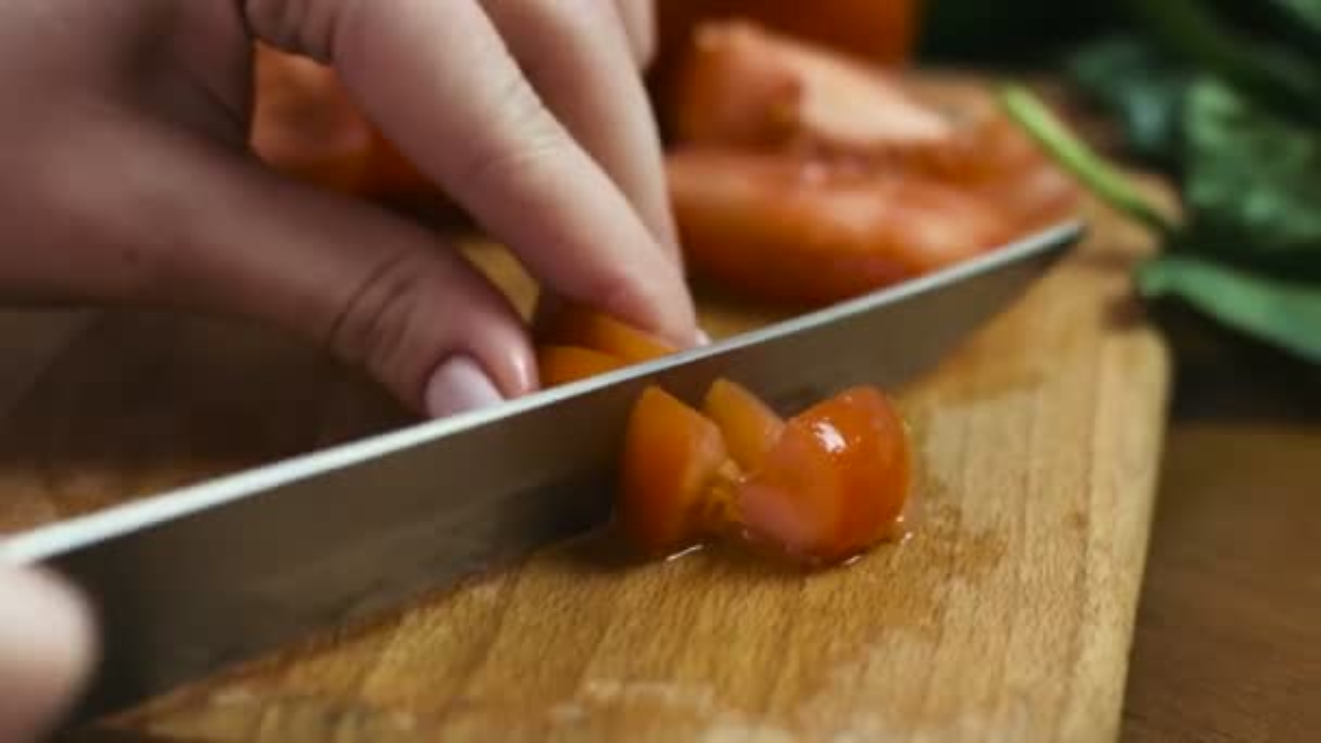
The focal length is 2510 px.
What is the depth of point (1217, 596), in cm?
39.1
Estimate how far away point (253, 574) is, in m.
0.33
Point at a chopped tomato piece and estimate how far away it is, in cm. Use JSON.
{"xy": [820, 222], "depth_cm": 45.0}
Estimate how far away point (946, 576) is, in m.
0.36
